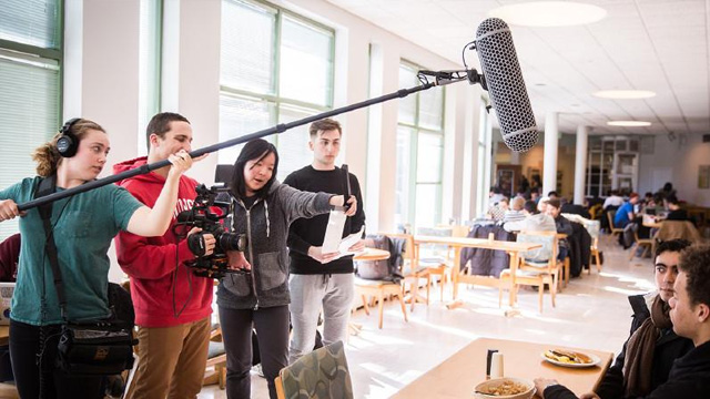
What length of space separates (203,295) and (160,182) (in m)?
0.49

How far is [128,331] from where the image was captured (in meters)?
2.39

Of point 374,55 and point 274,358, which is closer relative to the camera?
point 274,358

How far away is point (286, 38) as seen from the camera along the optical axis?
6402 millimetres

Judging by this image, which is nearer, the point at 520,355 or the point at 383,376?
the point at 520,355

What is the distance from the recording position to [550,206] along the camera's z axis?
30.8 feet

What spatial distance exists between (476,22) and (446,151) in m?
3.59

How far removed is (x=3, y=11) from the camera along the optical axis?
148 inches

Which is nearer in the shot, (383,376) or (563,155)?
(383,376)

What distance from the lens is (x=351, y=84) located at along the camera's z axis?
711 centimetres

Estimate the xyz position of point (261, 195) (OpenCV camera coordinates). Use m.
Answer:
(-0.43, -0.02, 3.01)

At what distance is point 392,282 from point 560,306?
272 centimetres

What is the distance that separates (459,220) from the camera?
11.1m

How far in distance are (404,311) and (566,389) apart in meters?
4.67

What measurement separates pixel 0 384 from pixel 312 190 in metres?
1.76

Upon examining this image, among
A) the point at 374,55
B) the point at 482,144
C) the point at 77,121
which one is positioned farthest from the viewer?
the point at 482,144

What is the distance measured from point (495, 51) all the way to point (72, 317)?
5.33 feet

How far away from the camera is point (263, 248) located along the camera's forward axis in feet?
9.78

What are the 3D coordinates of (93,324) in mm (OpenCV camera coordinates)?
(-889, 425, 2258)

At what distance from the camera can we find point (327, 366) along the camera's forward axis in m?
2.27

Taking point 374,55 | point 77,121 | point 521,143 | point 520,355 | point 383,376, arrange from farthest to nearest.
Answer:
1. point 374,55
2. point 383,376
3. point 520,355
4. point 77,121
5. point 521,143

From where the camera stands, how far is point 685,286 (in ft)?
6.65

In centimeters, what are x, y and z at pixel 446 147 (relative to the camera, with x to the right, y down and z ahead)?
(146, -82, 1059)
